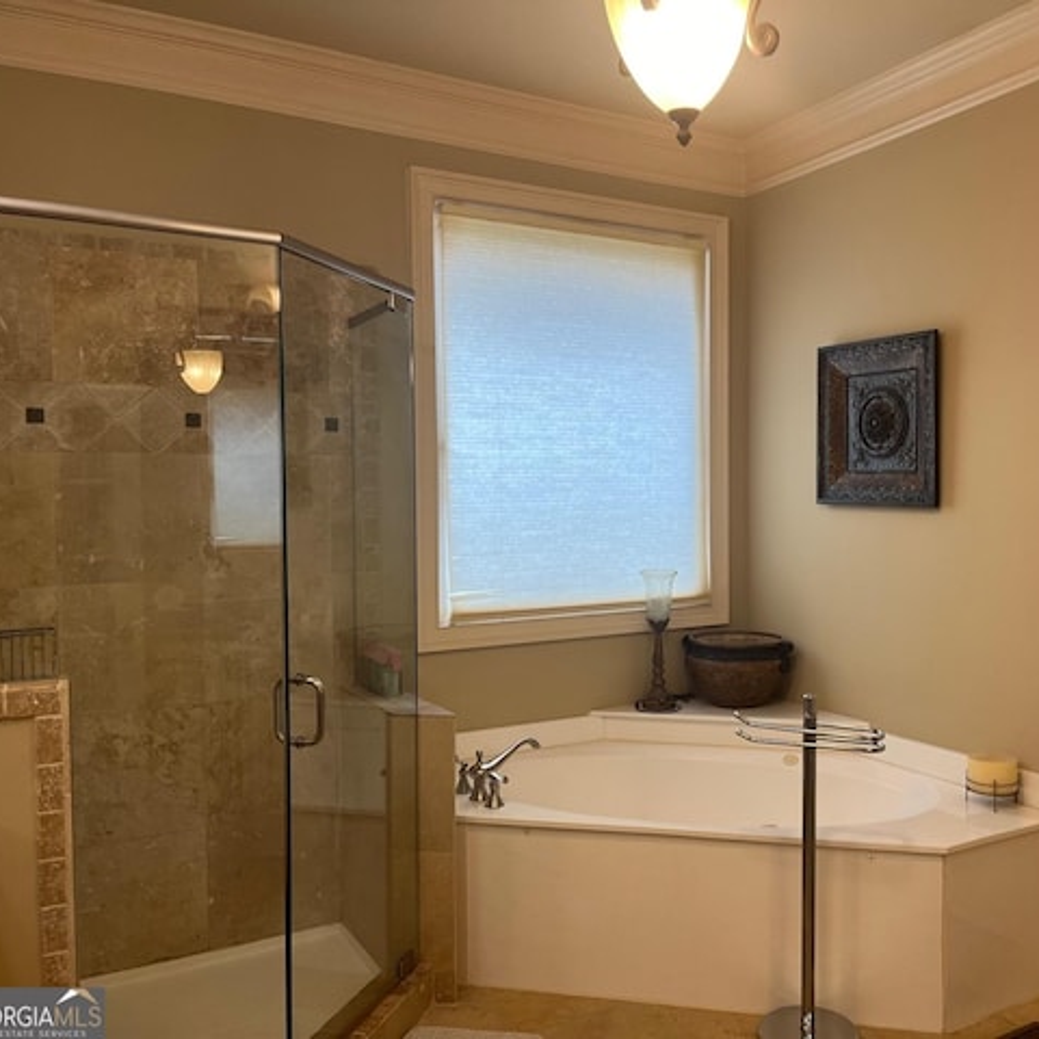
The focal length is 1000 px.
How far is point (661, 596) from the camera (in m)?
3.803
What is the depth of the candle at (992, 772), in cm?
294.3
